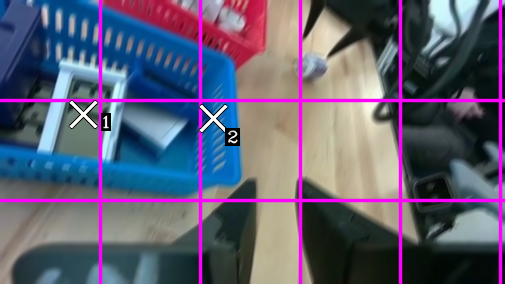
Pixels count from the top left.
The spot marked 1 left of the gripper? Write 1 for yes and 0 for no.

1

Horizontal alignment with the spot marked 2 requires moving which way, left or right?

Left.

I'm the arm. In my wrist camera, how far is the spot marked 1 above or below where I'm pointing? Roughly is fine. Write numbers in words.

Up twenty-two millimetres.

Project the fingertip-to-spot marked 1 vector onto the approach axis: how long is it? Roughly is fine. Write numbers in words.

Forty-five millimetres.

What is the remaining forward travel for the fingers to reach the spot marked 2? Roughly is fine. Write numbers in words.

Ninety-eight millimetres.

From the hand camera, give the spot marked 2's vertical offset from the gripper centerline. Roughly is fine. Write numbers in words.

Up six millimetres.

